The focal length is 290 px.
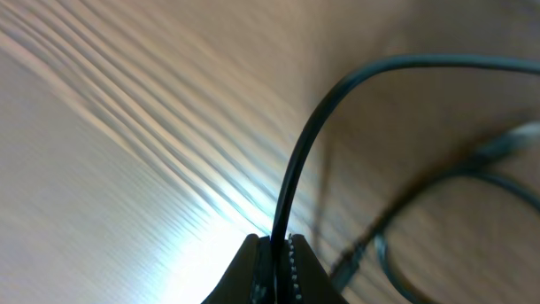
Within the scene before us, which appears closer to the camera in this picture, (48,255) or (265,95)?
(265,95)

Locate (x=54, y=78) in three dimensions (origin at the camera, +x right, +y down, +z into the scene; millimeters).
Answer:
(-121, -41, 162)

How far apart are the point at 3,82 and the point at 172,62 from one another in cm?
10.3

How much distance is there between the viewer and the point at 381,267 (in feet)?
0.49

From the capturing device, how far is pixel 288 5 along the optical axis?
139 mm

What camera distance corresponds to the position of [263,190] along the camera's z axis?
152 mm

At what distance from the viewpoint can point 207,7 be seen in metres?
0.14

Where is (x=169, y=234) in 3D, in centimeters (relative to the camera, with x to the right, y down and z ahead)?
(-5.7, 4.6, 16.3)

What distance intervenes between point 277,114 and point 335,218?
61 millimetres

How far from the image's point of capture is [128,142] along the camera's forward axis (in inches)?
6.30

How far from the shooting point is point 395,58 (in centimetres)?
13.6

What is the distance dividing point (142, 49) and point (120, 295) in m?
0.14

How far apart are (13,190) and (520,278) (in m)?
0.28

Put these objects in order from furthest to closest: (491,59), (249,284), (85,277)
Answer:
(85,277)
(491,59)
(249,284)

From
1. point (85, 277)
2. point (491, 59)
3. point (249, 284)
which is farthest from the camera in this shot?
point (85, 277)

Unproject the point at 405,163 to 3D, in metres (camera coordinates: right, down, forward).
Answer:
(0.067, 0.006, 0.141)

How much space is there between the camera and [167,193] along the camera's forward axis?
161mm

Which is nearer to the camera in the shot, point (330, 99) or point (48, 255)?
point (330, 99)

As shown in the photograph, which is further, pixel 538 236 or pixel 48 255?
pixel 48 255

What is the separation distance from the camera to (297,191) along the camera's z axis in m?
0.15

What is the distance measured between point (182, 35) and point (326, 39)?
0.240 feet

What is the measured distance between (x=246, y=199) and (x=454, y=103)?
114 mm

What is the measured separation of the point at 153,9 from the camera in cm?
14.9
